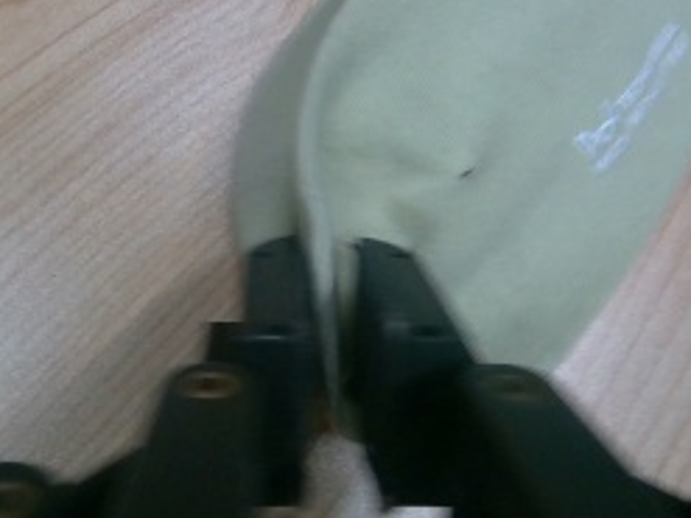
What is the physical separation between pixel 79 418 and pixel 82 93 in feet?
0.208

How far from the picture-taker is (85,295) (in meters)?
0.106

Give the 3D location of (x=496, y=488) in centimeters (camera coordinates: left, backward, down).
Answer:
(-1.5, -6.3, 2.3)

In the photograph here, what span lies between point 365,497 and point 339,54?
0.261 ft

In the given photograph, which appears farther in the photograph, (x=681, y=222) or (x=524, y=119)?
(x=681, y=222)

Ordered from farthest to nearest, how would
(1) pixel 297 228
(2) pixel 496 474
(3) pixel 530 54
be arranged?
(3) pixel 530 54
(1) pixel 297 228
(2) pixel 496 474

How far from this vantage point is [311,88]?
0.106 metres

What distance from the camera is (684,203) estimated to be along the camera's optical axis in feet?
0.455

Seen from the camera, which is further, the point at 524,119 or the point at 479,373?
the point at 524,119

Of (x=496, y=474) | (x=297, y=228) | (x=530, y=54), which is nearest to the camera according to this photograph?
(x=496, y=474)

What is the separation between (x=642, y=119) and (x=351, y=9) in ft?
0.201

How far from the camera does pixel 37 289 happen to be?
0.343 feet

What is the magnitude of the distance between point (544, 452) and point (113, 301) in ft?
0.254

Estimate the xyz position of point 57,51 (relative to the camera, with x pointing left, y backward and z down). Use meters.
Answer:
(0.059, -0.118, -0.042)

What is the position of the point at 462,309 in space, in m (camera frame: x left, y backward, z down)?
(-0.019, -0.104, 0.008)

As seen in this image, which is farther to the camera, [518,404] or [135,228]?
[135,228]

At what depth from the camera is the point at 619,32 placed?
13.1cm

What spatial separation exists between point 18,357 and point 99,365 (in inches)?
0.56

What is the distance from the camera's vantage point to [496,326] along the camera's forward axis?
10.5 centimetres

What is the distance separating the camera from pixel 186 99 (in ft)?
0.398

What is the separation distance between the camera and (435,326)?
3.12 inches

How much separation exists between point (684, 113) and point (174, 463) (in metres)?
0.124

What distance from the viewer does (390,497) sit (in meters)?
0.082
